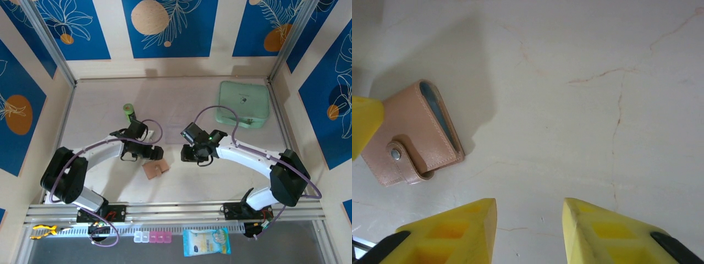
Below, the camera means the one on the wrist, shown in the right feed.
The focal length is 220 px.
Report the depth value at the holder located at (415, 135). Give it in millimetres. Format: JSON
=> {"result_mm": 180}
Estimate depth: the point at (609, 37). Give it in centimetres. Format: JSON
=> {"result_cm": 13.8}
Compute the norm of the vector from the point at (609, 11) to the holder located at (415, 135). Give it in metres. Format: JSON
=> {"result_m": 0.171}
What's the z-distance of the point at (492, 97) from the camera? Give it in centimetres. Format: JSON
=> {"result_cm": 17.3}
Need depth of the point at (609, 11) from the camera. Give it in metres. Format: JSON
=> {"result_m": 0.134}
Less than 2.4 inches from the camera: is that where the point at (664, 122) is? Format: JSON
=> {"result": false}
